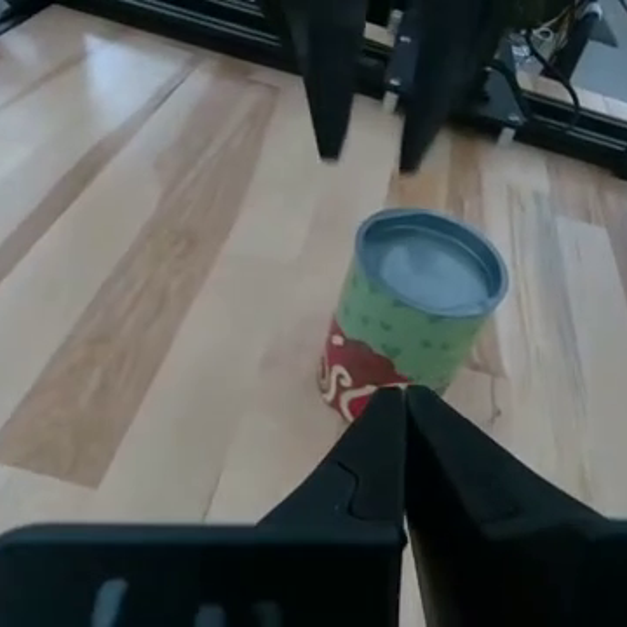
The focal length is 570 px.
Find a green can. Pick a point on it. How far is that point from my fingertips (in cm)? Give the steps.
Where the fingertips would meet: at (399, 409), depth ~ 10.9 cm
Green can: at (425, 288), depth ~ 22.3 cm
Ahead = object depth - fingertip depth = 22.3 - 10.9 = 11.4 cm
Right of the fingertips ~ 2.2 cm
Down from the fingertips ~ -2.9 cm
Distance = sqrt(ahead**2 + right**2 + down**2) = sqrt(11.4**2 + 2.2**2 + (-2.9)**2) = 12.0 cm
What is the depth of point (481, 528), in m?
0.059
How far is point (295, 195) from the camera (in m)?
0.378
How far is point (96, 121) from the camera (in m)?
0.388
